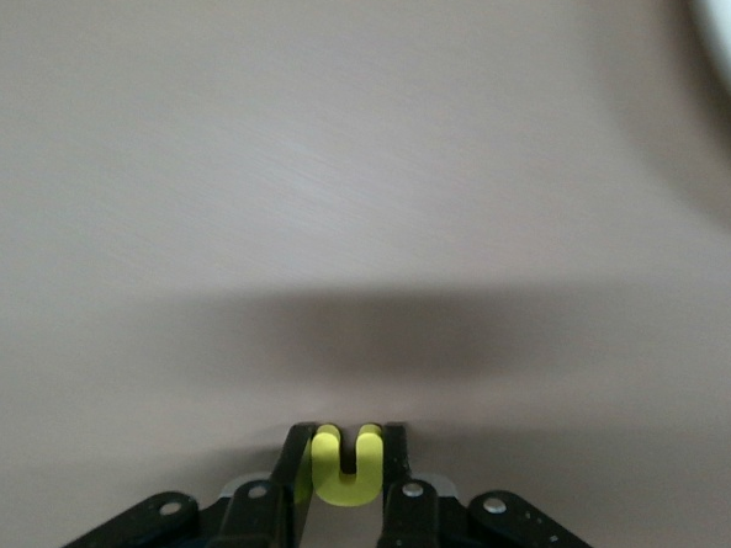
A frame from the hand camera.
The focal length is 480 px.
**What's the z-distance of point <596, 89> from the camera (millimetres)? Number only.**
157

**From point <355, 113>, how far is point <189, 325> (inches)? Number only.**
3.5

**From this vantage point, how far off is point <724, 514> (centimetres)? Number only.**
16.2

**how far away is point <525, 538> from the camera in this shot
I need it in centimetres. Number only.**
9.7

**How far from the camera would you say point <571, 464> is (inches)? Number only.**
6.4

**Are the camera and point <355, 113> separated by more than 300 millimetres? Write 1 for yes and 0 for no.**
0

